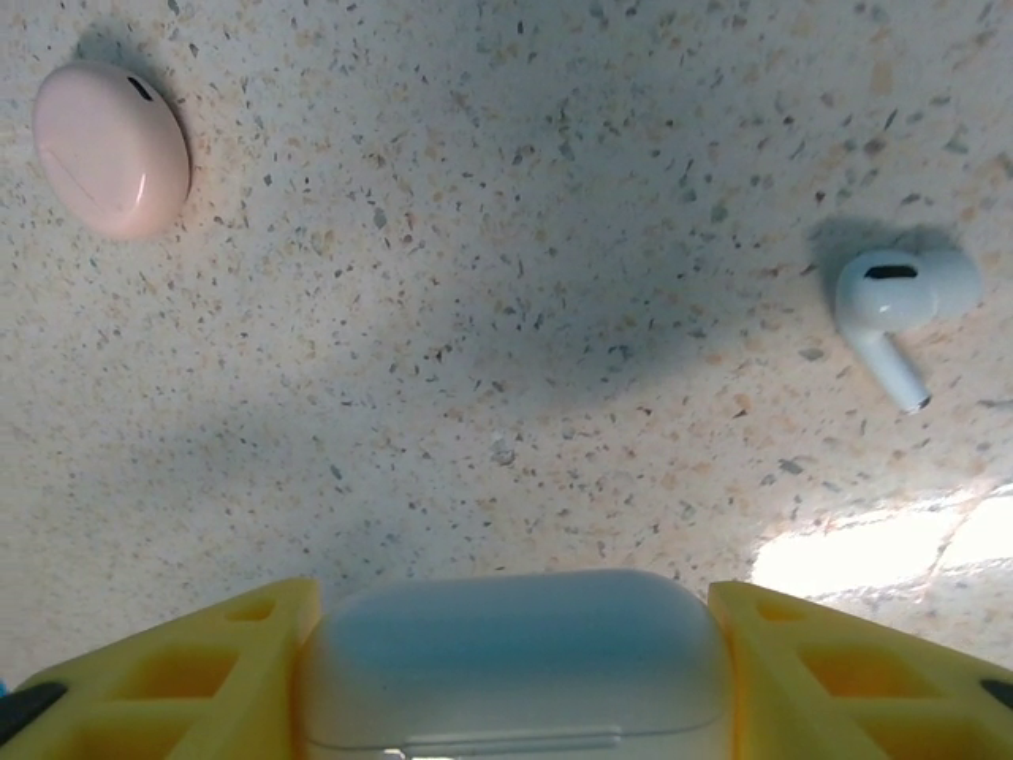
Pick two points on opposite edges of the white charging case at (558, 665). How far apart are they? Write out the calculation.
Physical size ≈ 5.5 cm
Edges: (299, 665), (730, 665)
Size in the image = 730 - 299 = 431 px
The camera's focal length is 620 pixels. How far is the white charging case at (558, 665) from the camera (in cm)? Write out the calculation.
Distance from the camera = focal length × physical size / size in the image = 620 × 5.5 / 431 = 7.9 cm
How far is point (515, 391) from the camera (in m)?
0.163
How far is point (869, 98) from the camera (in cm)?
11.0
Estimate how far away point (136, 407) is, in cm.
24.1
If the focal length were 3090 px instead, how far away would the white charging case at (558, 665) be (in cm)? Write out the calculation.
Distance from the camera = focal length × physical size / size in the image = 3090 × 5.5 / 431 = 39.4 cm
